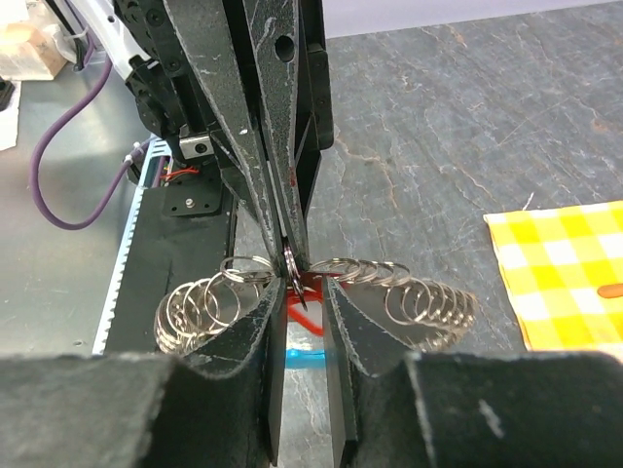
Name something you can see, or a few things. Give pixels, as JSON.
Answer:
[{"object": "red key", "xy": [306, 321]}]

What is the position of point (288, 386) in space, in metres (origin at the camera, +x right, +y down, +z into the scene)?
(-0.019, 0.134, 0.335)

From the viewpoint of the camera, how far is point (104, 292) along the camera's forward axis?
1.340ft

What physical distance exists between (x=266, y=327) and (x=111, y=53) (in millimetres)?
372

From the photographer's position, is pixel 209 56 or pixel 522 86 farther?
pixel 522 86

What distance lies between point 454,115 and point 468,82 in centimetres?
7.1

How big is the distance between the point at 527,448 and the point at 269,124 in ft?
0.415

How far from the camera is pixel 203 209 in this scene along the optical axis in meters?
0.441

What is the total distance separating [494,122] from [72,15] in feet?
2.210

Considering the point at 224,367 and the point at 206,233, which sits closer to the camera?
the point at 224,367

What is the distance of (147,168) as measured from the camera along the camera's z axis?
19.86 inches

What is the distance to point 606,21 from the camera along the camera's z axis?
0.553 metres

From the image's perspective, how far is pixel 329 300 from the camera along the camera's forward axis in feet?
0.410

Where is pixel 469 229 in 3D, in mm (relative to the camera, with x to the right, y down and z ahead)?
(167, -6, 396)

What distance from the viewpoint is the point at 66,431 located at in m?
0.030

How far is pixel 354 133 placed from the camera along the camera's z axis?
49.3 centimetres

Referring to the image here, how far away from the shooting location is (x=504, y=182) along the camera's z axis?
42.3 centimetres

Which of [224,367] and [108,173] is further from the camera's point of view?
[108,173]
